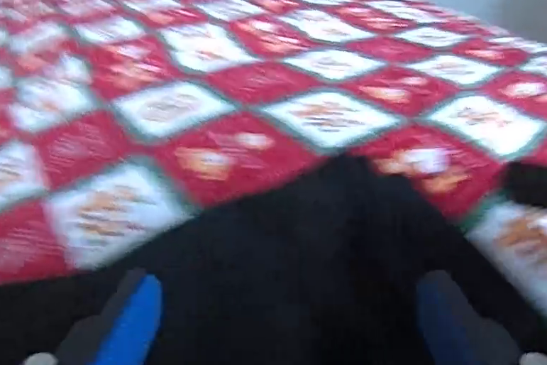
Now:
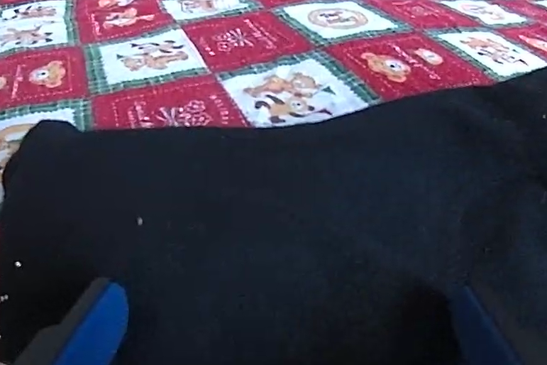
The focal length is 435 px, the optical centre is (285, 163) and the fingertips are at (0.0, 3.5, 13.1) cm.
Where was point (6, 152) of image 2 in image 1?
out of view
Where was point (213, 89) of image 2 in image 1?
[43, 214]
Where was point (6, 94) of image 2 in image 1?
out of view
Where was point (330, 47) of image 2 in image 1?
[156, 147]
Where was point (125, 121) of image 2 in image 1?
out of view
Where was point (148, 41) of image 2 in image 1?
out of view
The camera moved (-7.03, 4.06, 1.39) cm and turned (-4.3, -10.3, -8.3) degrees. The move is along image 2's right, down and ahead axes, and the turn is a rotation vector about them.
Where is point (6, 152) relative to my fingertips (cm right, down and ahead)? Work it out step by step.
Match in image 1: out of view, so can't triangulate
Depth: about 20.1 cm
Right of the camera: about -15.2 cm
Down from the camera: about -0.6 cm
Offset = (right, down, depth) - fingertips = (-15.2, -0.6, 20.1) - (0.0, 3.5, 13.1) = (-15.2, -4.1, 7.0) cm
Would the fingertips close on that exact spot? no
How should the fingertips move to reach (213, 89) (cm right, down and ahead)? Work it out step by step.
Match in image 1: (43, 214)
Lens distortion: too large to triangulate
Depth: about 27.2 cm
Right of the camera = (x - centre x) * depth / focal length = (213 - 285) * 27.2 / 435 = -4.5 cm
Down from the camera = (y - centre y) * depth / focal length = (89 - 163) * 27.2 / 435 = -4.6 cm
Offset = (right, down, depth) - fingertips = (-4.5, -4.6, 27.2) - (0.0, 3.5, 13.1) = (-4.5, -8.1, 14.1) cm
Would the fingertips close on that exact spot? no
